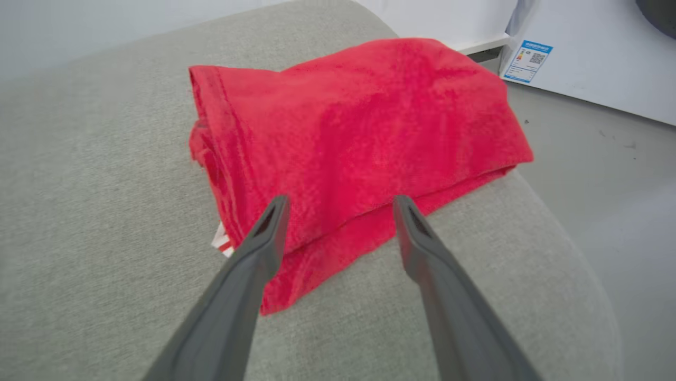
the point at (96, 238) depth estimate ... 16.1 cm
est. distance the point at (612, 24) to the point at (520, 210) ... 63.5 cm
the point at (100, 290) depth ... 14.6 cm
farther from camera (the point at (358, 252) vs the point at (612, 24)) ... the point at (612, 24)
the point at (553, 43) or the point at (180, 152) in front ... the point at (180, 152)
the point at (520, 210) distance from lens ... 17.3 cm
